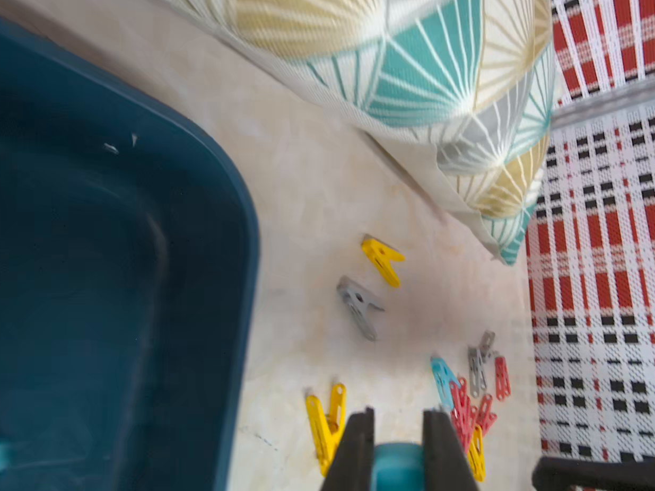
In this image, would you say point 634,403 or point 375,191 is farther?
point 634,403

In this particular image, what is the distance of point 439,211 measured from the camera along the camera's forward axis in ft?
1.422

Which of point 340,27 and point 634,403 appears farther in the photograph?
point 634,403

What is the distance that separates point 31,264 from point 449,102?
216 mm

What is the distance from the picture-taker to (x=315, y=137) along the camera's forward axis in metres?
0.298

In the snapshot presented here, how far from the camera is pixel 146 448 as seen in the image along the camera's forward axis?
180 mm

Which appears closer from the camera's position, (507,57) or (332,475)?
(332,475)

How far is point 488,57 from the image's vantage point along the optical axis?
0.666 feet

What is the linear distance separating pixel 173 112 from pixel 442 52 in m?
0.140

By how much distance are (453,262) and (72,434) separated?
0.383 metres

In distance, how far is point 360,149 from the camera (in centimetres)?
33.8

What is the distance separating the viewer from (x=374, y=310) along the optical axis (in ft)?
1.064

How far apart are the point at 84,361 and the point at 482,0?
26.2 cm

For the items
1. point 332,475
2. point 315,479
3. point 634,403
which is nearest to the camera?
point 332,475

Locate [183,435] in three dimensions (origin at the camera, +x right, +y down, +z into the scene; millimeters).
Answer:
(-58, 74, 167)

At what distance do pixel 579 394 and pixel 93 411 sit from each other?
2.501ft

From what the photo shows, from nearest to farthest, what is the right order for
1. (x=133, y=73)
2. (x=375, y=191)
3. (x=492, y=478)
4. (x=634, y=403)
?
(x=133, y=73) < (x=375, y=191) < (x=492, y=478) < (x=634, y=403)

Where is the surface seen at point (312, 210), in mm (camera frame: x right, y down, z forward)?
(-9, -26, 287)

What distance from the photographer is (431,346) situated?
384 millimetres

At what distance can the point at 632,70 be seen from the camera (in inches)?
23.13

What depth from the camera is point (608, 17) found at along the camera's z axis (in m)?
0.511

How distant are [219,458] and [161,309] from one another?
3.04 inches

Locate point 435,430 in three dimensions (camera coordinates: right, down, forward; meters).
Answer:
(0.026, 0.041, 0.083)
